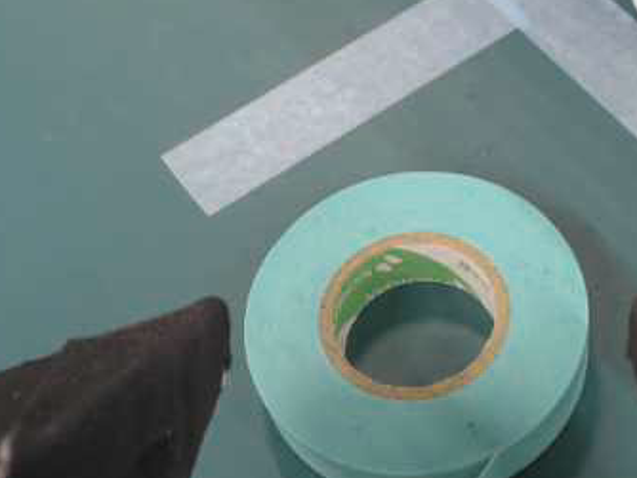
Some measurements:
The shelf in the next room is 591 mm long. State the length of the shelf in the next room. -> The shelf in the next room is 591 mm long.
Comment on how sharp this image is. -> Somewhat soft and grainy
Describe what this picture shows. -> A mint-green roll of tape sits on a dark green surface near pale strips, with a dark gripper finger at the lower left and a sliver of another dark object at the right edge.
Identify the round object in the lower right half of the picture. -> A roll of tape
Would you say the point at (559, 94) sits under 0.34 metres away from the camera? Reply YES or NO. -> YES.
